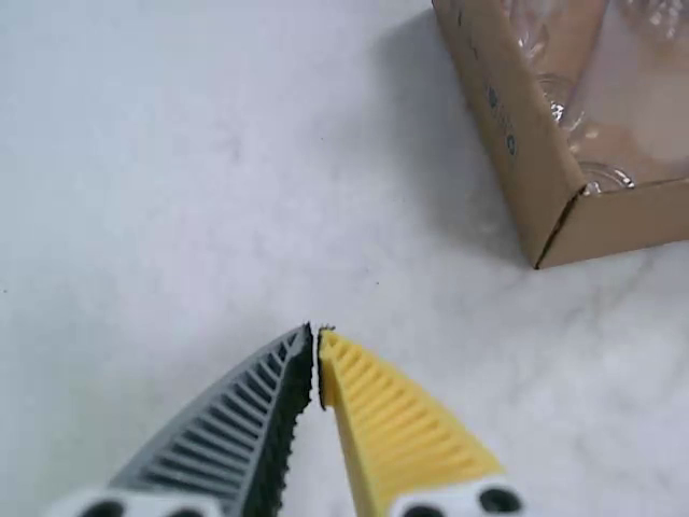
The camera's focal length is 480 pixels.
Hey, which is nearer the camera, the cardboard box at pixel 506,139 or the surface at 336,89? The cardboard box at pixel 506,139.
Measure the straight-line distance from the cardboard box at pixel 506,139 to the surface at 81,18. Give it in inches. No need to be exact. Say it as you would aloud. Twelve inches.
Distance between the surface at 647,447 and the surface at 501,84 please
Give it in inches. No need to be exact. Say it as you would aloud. Five inches.
